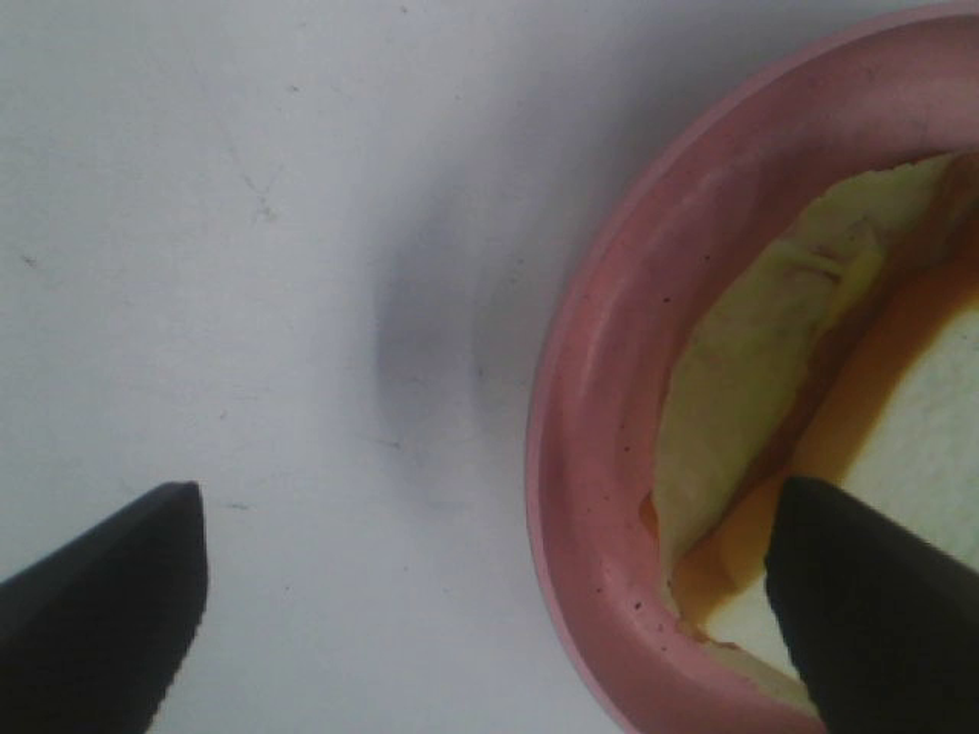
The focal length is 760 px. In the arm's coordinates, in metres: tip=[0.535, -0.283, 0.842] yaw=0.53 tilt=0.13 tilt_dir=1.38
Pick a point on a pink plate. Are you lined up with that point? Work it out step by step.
Pink plate: at (597, 398)
Where the gripper would land: (455, 365)
Error right in the picture: about 0.038 m
Error up in the picture: about -0.007 m
Picture right, in the arm's axes = (cos(yaw), sin(yaw)) = (cos(0.53), sin(0.53)) = (0.863, 0.506)
Picture up, in the arm's axes = (-sin(yaw), cos(yaw)) = (-0.506, 0.863)
Move = error right * picture right + error up * picture up = 0.038 * (0.863, 0.506) + (-0.007) * (-0.506, 0.863) = (0.036, 0.013) m
Target = tip + move = (0.535, -0.283) + (0.036, 0.013) = (0.571, -0.270) m
Length of the move = sqrt(0.036^2 + 0.013^2) = 0.038 m
Lined up (within 0.02 m)? 0.038 >= 0.02, so no
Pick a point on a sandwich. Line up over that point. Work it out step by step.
Sandwich: at (765, 350)
Where the gripper would land: (455, 365)
Error right in the picture: about 0.076 m
Error up in the picture: about 0.010 m
Picture right, in the arm's axes = (cos(yaw), sin(yaw)) = (cos(0.53), sin(0.53)) = (0.863, 0.506)
Picture up, in the arm's axes = (-sin(yaw), cos(yaw)) = (-0.506, 0.863)
Move = error right * picture right + error up * picture up = 0.076 * (0.863, 0.506) + 0.010 * (-0.506, 0.863) = (0.061, 0.047) m
Target = tip + move = (0.535, -0.283) + (0.061, 0.047) = (0.596, -0.236) m
Length of the move = sqrt(0.061^2 + 0.047^2) = 0.077 m
Lined up before moving (within 0.02 m)? 0.077 >= 0.02, so no
